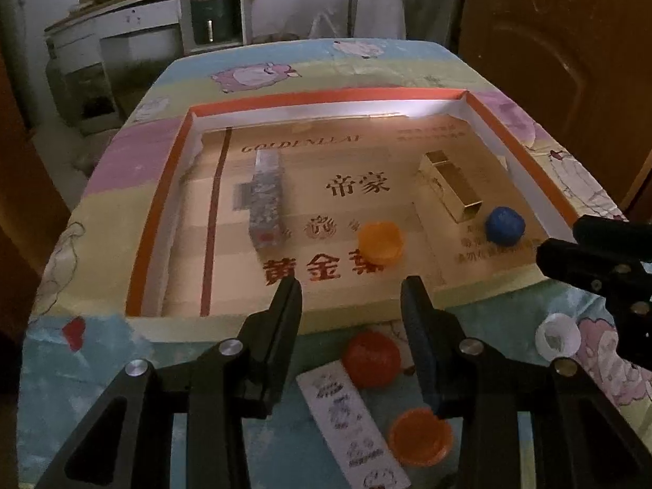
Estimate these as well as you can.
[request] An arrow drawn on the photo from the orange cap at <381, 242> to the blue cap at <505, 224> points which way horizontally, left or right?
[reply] right
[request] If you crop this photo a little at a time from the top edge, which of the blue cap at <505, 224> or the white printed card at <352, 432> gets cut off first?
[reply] the blue cap
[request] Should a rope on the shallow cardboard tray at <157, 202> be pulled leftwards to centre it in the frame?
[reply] no
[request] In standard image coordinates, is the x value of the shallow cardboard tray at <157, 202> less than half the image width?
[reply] yes
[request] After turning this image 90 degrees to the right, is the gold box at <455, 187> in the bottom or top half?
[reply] bottom
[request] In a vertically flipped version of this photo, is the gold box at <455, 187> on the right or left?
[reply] right
